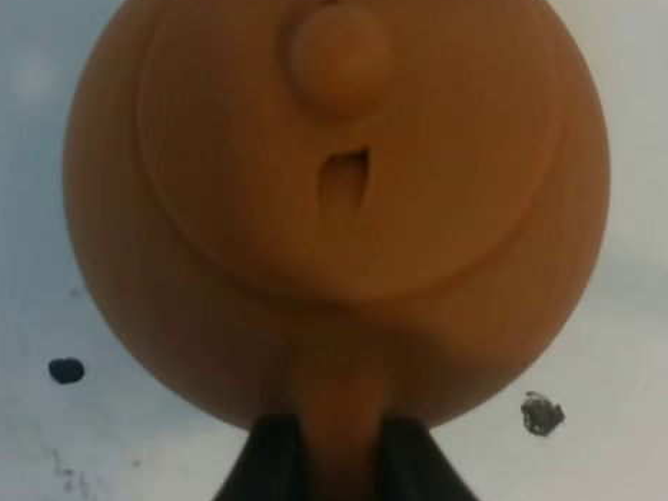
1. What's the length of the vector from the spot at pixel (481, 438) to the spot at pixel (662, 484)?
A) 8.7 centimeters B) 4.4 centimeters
B) 4.4 centimeters
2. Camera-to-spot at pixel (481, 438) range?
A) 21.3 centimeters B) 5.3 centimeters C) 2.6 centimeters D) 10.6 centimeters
A) 21.3 centimeters
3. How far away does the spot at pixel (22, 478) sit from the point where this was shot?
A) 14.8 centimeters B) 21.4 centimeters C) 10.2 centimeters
B) 21.4 centimeters
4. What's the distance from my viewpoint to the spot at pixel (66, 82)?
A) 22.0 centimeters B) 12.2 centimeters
A) 22.0 centimeters
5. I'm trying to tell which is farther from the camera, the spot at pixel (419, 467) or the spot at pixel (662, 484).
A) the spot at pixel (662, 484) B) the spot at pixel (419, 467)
A) the spot at pixel (662, 484)
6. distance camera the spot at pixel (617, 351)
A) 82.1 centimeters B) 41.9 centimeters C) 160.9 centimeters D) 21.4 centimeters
D) 21.4 centimeters
